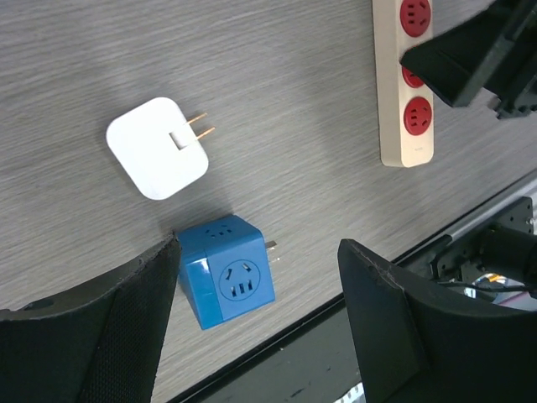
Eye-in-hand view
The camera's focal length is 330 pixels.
- If you push the white plug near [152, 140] toward the centre of the photo, on which side of it are you, right or left?
= left
- From the camera's view, which side of the white plug, left or right, is nearer to the gripper?
= right
- If paint floods the photo upward from the bottom, does the blue cube socket adapter stay clear of it longer than the white plug?
= no
- If you spun the picture half a turn, which of the white plug or the blue cube socket adapter would sit higher in the frame?
= the blue cube socket adapter
